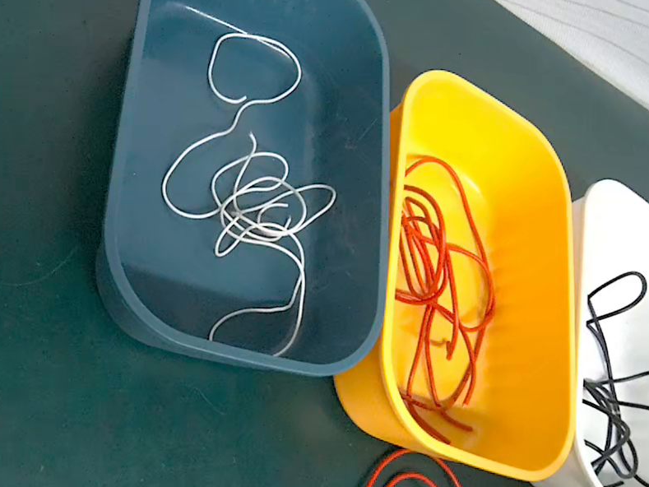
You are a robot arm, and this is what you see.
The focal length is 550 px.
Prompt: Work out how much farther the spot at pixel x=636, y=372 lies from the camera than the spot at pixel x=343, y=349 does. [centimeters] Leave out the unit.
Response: 23.5

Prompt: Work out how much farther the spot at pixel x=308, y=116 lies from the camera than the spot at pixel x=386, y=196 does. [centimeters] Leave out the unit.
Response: 6.4

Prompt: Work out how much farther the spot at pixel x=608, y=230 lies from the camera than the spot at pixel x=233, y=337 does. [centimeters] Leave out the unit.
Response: 20.3

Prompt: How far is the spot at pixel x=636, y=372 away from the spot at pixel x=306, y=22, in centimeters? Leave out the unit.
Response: 40.9

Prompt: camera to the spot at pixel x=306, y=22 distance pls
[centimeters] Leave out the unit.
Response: 39.6

